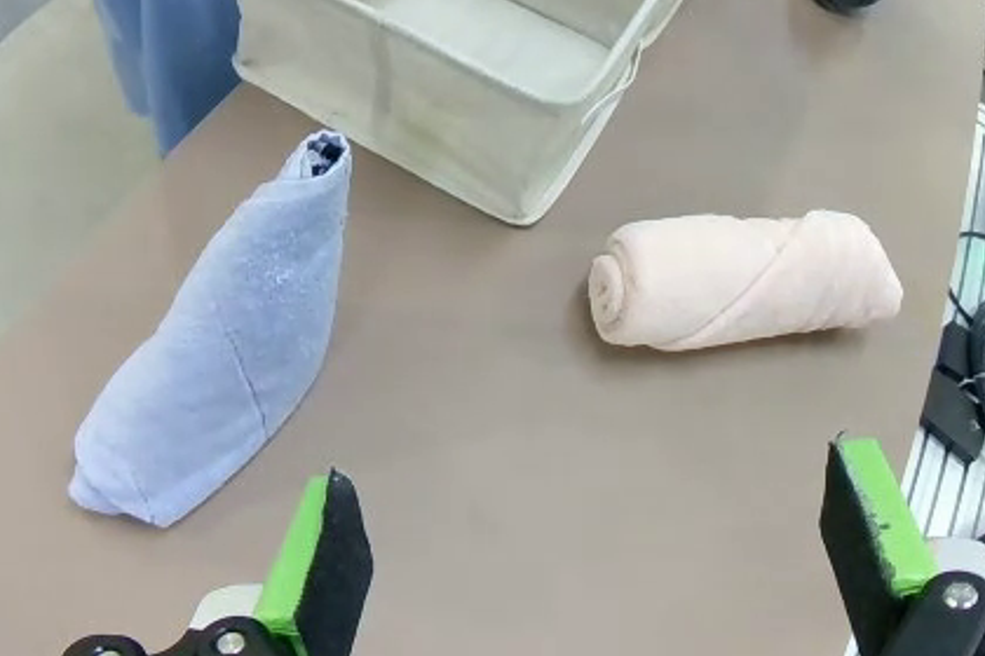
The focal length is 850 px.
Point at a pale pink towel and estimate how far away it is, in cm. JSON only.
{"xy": [685, 282], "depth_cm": 54.1}
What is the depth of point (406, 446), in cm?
52.4
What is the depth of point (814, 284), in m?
0.57
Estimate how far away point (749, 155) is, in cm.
70.8
